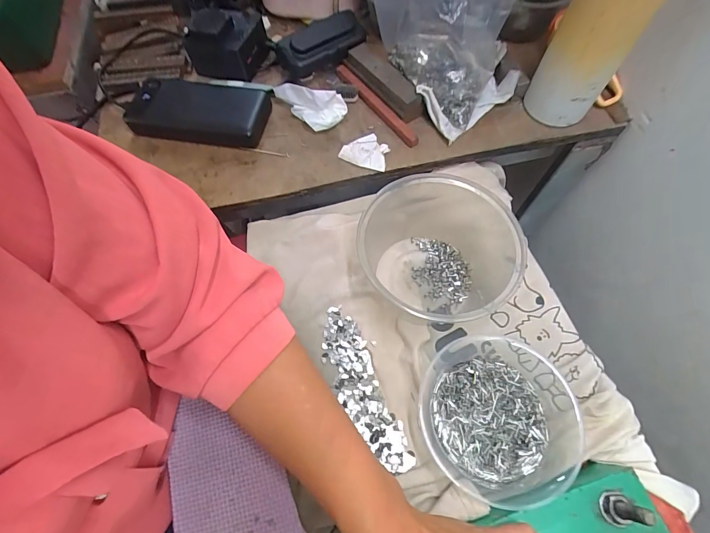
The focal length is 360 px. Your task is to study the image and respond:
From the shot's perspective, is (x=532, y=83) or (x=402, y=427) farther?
(x=532, y=83)

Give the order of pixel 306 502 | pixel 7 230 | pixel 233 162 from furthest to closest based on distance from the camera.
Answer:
pixel 233 162
pixel 306 502
pixel 7 230

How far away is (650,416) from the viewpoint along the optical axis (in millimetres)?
484

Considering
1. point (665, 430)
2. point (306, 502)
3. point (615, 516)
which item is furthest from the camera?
point (665, 430)

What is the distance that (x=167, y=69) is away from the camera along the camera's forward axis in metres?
0.459

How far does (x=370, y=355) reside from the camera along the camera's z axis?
344 mm

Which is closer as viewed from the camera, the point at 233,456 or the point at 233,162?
the point at 233,456

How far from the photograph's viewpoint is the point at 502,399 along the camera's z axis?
1.009 ft

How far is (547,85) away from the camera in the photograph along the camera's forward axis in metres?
0.391

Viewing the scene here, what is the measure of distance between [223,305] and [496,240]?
11.15 inches

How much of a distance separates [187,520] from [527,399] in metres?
0.299

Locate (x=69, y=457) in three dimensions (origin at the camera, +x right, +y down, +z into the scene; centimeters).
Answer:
(-13.3, 8.9, 17.0)

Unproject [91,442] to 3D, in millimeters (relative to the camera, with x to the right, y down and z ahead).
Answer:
(-129, 87, 179)

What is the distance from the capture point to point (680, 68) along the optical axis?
1.110 ft

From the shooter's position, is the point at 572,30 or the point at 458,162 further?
the point at 458,162

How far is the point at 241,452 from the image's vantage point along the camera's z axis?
1.039 feet

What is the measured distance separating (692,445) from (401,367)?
0.412 m

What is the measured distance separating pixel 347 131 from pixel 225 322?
28.2 cm

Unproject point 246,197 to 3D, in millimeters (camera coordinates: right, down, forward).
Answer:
(-116, -73, 389)

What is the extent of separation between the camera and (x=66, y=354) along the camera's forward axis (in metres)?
0.172

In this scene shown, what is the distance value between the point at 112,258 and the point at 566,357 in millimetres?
376

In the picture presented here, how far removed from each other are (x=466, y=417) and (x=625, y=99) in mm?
408

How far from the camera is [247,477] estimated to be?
12.16 inches
